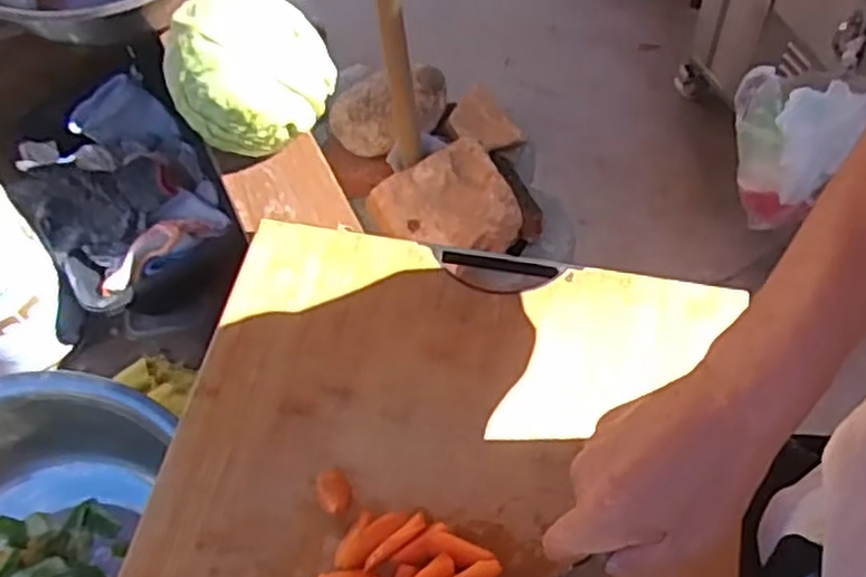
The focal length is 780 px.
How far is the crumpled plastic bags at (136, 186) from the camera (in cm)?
76.0
